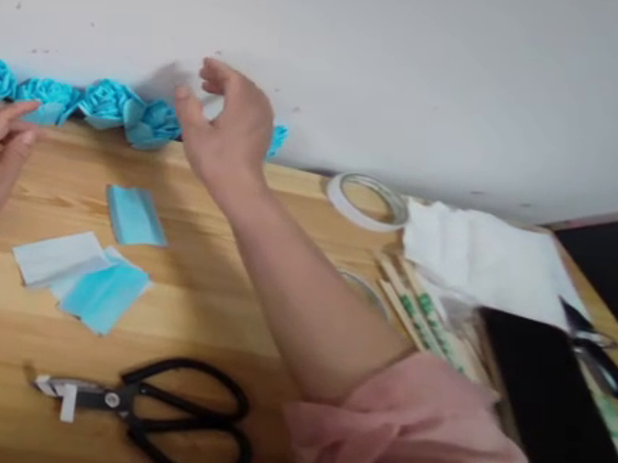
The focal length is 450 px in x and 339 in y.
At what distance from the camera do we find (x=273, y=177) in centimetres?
56.0

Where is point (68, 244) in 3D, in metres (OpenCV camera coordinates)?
(-0.177, 0.029, 0.359)

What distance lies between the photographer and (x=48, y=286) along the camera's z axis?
1.096 feet

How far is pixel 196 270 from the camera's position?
0.481 metres

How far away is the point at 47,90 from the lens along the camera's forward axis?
1.207 feet

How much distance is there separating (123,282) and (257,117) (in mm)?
203

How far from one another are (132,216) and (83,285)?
0.309ft

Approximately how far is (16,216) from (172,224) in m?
0.171

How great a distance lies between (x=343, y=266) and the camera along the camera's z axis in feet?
1.823

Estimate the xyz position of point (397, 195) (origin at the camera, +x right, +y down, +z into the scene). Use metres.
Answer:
(0.096, -0.058, 0.659)

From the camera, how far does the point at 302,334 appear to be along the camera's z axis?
37.0 cm

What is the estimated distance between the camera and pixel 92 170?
0.410m

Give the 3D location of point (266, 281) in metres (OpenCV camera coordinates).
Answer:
(-0.027, 0.048, 0.373)

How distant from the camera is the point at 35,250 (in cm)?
33.7

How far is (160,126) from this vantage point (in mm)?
439

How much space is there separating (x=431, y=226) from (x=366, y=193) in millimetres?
74
